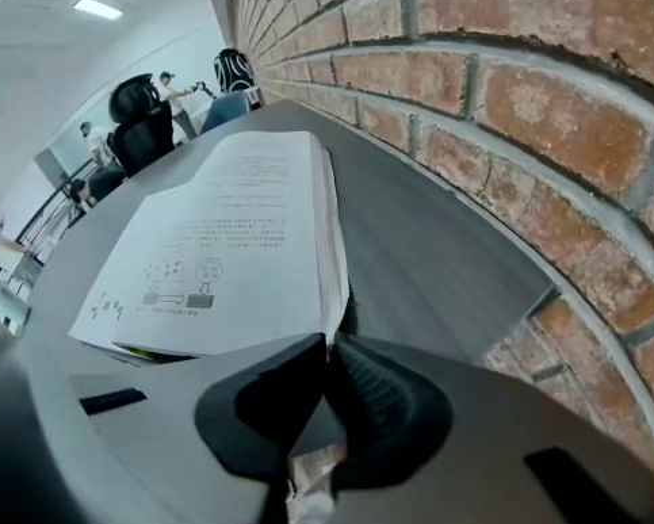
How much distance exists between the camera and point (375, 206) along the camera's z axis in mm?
169

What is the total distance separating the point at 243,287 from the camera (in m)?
0.133

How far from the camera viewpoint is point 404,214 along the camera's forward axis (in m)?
0.156

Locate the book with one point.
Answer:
(232, 229)

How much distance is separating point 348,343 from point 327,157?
20.8 cm

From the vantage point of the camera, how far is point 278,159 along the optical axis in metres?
0.200

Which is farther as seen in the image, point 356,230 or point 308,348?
point 356,230

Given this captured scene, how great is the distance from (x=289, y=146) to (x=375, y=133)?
0.369 feet

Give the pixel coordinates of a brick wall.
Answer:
(501, 61)

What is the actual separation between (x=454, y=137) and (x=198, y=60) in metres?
4.752

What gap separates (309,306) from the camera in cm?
12.8

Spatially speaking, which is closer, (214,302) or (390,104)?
(214,302)

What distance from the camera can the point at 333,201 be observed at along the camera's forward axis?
178 mm

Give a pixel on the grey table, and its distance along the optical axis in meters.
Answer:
[433, 237], 0.137 meters

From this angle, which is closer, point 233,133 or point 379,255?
point 379,255

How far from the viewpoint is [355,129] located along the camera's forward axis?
0.268m

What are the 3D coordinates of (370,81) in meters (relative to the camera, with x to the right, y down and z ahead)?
(0.050, -0.203, 0.177)

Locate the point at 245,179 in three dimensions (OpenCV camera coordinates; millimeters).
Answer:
(-79, -78, 180)

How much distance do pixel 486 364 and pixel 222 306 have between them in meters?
0.158

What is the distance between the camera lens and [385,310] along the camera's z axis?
0.118 metres
